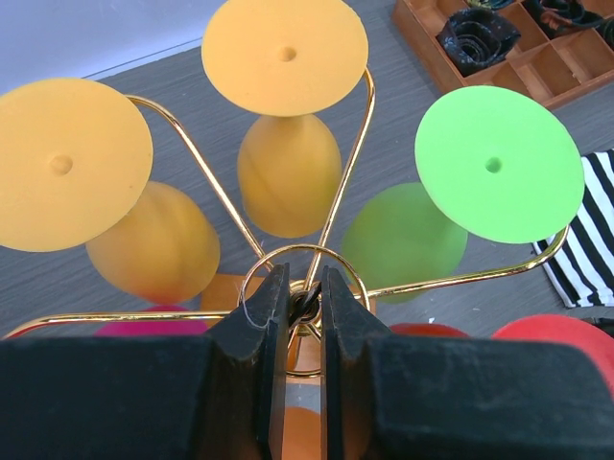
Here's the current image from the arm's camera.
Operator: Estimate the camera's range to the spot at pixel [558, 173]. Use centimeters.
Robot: 16.0
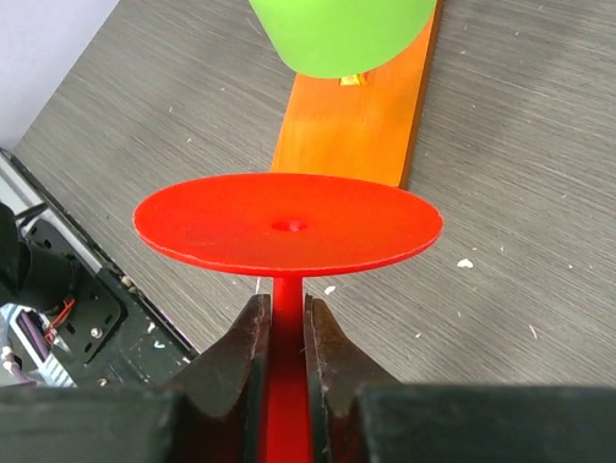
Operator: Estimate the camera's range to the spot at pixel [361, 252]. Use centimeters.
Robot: 10.6
